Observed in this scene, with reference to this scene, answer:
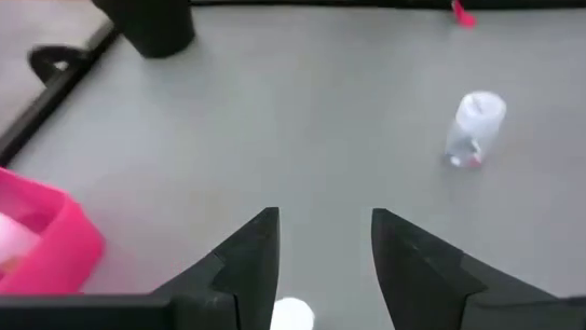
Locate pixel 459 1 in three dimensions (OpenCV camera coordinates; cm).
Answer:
(20.0, -19.7, 41.5)

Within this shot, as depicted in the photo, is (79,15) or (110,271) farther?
(79,15)

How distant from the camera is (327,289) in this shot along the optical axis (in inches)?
9.87

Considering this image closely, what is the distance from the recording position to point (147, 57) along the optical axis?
446 mm

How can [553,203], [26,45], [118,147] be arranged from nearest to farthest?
[553,203]
[118,147]
[26,45]

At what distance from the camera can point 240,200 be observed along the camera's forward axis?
1.002 feet

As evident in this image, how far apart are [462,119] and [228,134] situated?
0.701ft

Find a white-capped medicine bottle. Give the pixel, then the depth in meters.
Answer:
(291, 326), 0.180 meters

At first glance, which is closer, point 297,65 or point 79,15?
point 297,65

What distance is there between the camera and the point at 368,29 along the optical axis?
424 mm

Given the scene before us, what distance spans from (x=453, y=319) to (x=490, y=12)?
461 mm

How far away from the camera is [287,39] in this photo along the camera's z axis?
1.422ft

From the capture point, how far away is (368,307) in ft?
0.786

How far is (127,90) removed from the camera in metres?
0.416

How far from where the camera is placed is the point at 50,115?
1.333 feet

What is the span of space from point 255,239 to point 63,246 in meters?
0.230

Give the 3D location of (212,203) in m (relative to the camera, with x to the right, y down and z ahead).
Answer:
(-0.071, 0.033, 0.307)

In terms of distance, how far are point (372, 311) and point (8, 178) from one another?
29.5 cm
